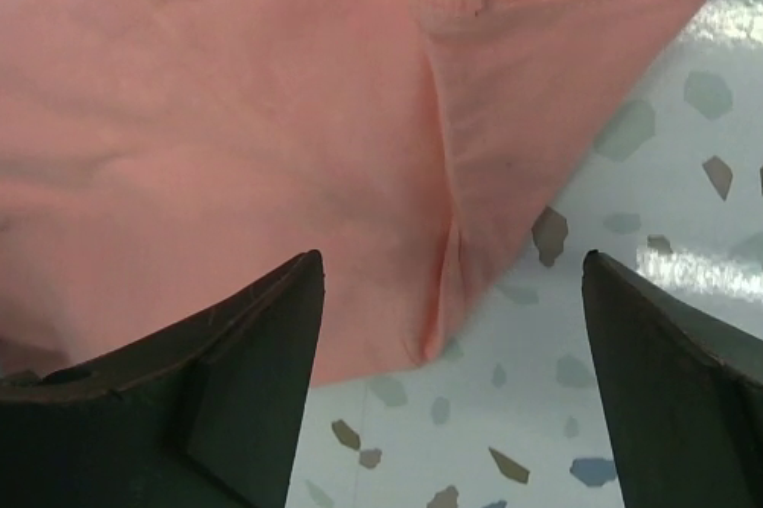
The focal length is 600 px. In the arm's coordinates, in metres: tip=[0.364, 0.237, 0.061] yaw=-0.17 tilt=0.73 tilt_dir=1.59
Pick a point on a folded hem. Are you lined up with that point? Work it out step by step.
Folded hem: at (453, 233)
Going straight down, the gripper lands at: (470, 237)
Gap right in the image ~ -0.005 m
Gap up in the image ~ 0.001 m
Image right, in the arm's axes = (cos(yaw), sin(yaw)) = (cos(-0.17), sin(-0.17)) = (0.986, -0.169)
Image up, in the arm's axes = (-sin(yaw), cos(yaw)) = (0.169, 0.986)
Move = gap right * image right + gap up * image up = -0.005 * (0.986, -0.169) + 0.001 * (0.169, 0.986) = (-0.005, 0.002) m
New position = tip + move = (0.364, 0.237) + (-0.005, 0.002) = (0.359, 0.239) m
Distance to move = sqrt((-0.005)**2 + 0.002**2) = 0.005 m
Lined up (within 0.02 m)? 0.005 < 0.02, so yes
